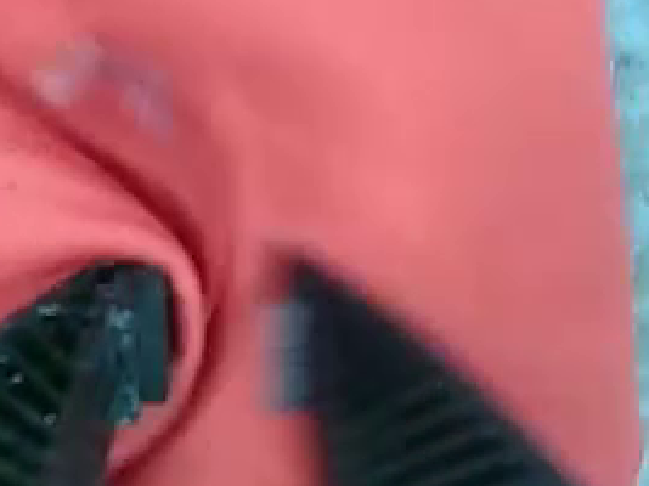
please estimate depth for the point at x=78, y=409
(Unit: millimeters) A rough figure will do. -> 108 millimetres
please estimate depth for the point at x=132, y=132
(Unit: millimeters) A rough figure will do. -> 158 millimetres
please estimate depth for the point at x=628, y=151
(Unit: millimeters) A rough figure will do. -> 193 millimetres
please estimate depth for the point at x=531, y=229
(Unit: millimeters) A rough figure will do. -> 184 millimetres
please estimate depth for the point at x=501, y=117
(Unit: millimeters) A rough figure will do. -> 173 millimetres
